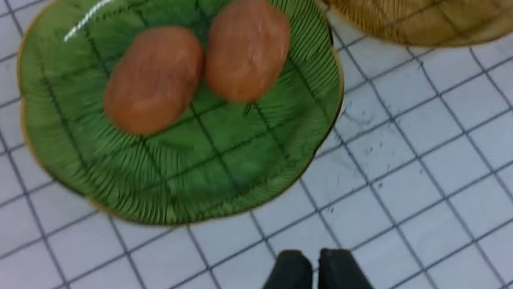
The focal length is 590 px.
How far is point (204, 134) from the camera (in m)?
0.483
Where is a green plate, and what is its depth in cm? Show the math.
Pixel: (196, 173)
Edge pixels: (22, 102), (338, 63)
Size in pixels = sqrt((338 - 22)**2 + (102 - 63)**2) = 318 px
Actual size ~ 24.3 cm
Distance = focal length * actual size / size in pixels = 590 * 24.3 / 318 = 45.1 cm
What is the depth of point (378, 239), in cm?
46.8
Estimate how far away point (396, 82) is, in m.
0.514
